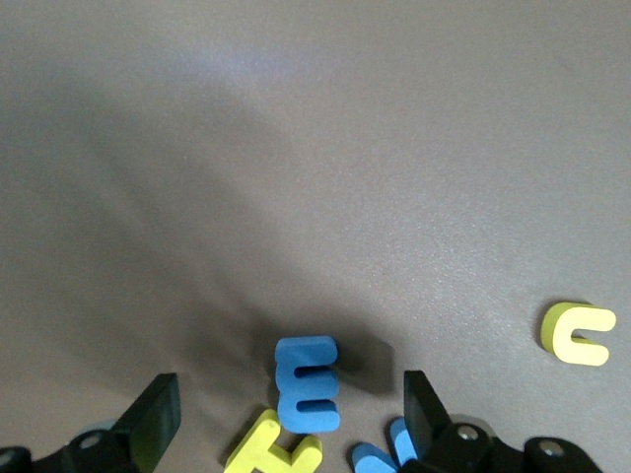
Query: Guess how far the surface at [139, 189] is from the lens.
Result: I'd estimate 5.7 inches.
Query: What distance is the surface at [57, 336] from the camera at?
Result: Approximately 5.8 inches.
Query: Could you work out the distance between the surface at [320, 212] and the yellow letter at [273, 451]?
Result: About 3.8 inches, straight-line.
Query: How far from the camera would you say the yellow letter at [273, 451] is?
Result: Maybe 5.9 inches.
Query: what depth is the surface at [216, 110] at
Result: Its depth is about 5.6 inches.
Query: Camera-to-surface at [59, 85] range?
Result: Approximately 5.5 inches.
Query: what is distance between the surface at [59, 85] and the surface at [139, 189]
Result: Roughly 1.9 inches in a straight line.
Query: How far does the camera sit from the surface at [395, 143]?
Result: The camera is 5.8 inches from the surface at [395, 143].
